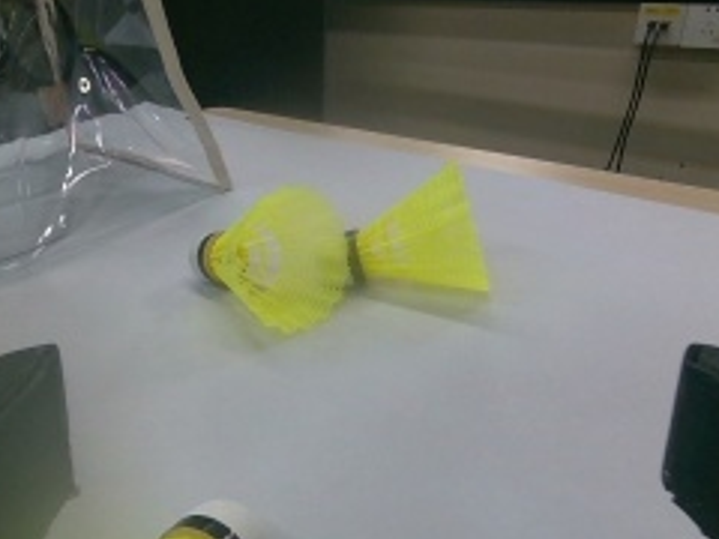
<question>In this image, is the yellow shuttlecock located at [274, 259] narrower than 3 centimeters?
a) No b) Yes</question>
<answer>a) No</answer>
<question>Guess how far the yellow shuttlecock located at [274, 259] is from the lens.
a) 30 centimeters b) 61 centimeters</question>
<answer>a) 30 centimeters</answer>
